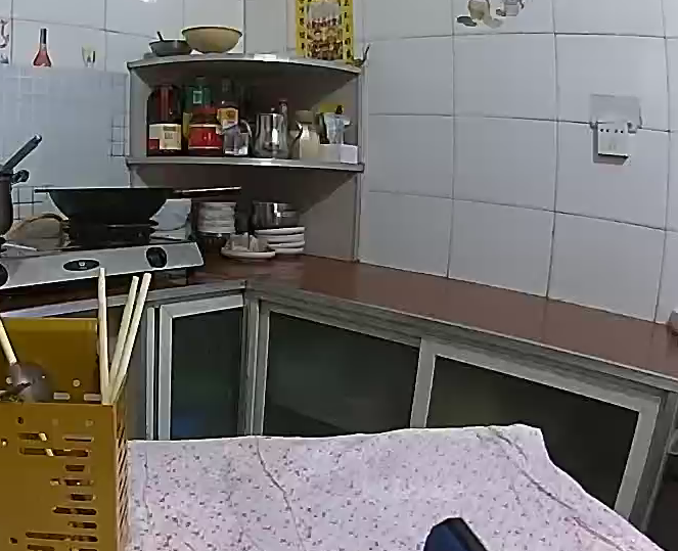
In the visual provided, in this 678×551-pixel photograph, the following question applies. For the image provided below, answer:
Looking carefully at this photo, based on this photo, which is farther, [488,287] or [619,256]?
[488,287]

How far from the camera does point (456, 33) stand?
182.0 centimetres

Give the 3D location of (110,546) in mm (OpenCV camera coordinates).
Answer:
(-145, 180, 371)

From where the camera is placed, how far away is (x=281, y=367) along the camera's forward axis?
1621 mm

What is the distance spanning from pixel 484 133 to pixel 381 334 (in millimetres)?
767

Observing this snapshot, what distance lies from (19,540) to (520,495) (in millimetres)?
438

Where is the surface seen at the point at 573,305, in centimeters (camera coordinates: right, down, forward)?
(64.6, 6.3, 164.2)

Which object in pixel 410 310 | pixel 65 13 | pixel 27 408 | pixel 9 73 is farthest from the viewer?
pixel 65 13

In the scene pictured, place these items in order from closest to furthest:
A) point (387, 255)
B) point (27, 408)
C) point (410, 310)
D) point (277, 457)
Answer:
point (27, 408) < point (277, 457) < point (410, 310) < point (387, 255)

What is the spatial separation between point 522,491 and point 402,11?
66.93 inches

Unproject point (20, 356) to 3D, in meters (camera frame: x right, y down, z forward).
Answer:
(-0.228, 0.056, 0.412)

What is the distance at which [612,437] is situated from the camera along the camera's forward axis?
109.6cm

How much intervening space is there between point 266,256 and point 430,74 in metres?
0.784

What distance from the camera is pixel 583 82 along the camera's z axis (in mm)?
1611

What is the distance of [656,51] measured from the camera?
1468mm

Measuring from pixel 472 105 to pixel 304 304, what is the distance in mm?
816

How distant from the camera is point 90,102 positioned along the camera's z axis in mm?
1820

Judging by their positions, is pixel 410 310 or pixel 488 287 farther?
pixel 488 287

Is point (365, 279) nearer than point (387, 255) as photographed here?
Yes

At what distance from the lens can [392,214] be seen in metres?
2.027

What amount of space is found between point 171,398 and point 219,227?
75.2 centimetres

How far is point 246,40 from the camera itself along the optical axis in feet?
7.559

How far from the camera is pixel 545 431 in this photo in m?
1.193
